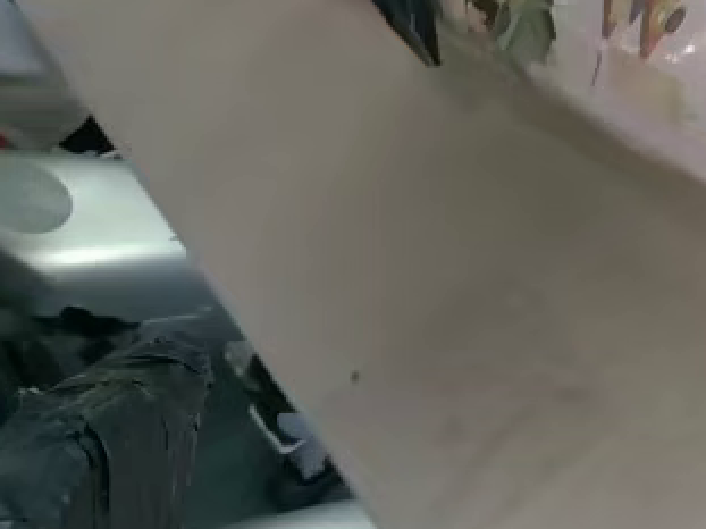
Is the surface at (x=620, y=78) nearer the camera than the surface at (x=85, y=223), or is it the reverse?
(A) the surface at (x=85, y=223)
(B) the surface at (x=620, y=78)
(B) the surface at (x=620, y=78)
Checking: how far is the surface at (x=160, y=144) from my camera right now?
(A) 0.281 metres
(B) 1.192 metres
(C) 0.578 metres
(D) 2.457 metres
(A) 0.281 metres
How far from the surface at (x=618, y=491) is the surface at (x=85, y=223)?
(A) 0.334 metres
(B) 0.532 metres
(A) 0.334 metres
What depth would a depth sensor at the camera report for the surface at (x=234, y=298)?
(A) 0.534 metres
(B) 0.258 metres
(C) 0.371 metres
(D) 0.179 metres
(B) 0.258 metres
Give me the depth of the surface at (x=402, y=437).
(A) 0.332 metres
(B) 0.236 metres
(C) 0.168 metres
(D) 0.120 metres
(B) 0.236 metres
